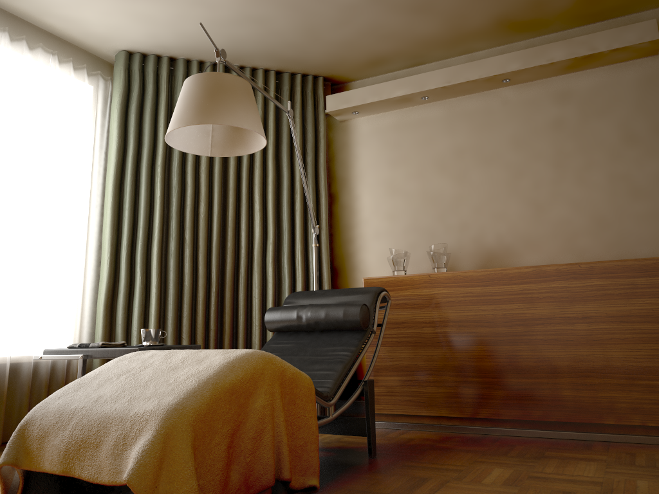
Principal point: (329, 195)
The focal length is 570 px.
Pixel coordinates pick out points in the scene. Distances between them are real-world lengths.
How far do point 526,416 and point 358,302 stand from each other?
1.09m

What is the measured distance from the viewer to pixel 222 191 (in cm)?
400

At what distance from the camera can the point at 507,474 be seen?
225cm

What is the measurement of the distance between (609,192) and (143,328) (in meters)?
2.99

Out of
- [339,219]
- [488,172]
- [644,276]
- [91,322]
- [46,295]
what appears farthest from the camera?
[339,219]

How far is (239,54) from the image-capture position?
3.98 m

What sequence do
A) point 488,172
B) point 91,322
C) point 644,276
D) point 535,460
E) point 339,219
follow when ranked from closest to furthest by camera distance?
point 535,460 → point 644,276 → point 91,322 → point 488,172 → point 339,219

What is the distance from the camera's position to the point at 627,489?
79.2 inches

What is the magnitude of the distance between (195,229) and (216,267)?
303 millimetres

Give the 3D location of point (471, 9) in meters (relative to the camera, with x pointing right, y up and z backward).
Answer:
(0.87, 1.14, -3.50)

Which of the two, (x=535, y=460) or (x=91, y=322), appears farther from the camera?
(x=91, y=322)

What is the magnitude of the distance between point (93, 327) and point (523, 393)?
8.45 feet

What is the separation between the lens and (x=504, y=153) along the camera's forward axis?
380cm

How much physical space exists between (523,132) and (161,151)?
2415 mm

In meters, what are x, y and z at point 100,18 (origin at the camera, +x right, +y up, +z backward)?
(-1.41, 1.09, -3.50)

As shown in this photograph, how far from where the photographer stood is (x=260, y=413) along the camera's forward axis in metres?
1.86

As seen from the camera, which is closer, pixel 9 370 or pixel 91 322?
pixel 9 370

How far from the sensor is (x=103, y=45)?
3.81 meters

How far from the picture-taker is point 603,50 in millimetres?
3409

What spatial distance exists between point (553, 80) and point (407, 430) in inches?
94.4

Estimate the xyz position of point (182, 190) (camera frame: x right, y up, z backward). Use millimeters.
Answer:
(-1007, 35, -3892)

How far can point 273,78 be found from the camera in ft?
13.8

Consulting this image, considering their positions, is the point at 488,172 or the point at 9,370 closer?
the point at 9,370
